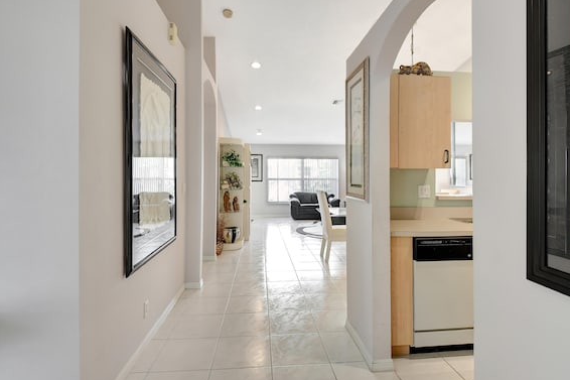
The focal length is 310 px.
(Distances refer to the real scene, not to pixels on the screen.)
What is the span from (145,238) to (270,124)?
6.65 metres

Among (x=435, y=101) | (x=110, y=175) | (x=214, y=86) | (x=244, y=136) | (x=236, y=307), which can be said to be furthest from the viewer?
(x=244, y=136)

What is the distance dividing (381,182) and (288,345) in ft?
4.43

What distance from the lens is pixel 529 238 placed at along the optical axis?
2.69ft

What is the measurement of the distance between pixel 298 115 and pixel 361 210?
597 cm

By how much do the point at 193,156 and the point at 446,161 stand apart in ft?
7.94

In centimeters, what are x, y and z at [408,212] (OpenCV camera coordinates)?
(105, 19, 262)

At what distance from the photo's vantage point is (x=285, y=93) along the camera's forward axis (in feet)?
21.2

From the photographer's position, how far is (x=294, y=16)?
400 centimetres

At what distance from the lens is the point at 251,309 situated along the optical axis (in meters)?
2.87

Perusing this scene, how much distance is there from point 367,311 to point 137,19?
2.46 meters

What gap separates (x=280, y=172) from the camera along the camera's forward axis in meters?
10.7

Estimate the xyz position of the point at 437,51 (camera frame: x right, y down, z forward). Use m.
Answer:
(2.27, -2.05, 4.56)

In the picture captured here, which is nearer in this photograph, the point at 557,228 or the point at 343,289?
the point at 557,228

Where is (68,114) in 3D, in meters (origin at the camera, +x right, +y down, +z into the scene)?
(-0.96, -0.34, 1.38)

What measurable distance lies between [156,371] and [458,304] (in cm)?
204

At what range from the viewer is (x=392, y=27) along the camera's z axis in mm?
1711

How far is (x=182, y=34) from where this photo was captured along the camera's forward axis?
3.22m

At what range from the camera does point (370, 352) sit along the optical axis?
1.98 meters

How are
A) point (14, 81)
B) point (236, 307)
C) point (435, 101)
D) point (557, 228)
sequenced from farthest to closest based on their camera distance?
point (236, 307)
point (435, 101)
point (14, 81)
point (557, 228)

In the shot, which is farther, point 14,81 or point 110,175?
point 110,175

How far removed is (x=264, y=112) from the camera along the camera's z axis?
7558 mm

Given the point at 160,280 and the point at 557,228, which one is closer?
the point at 557,228
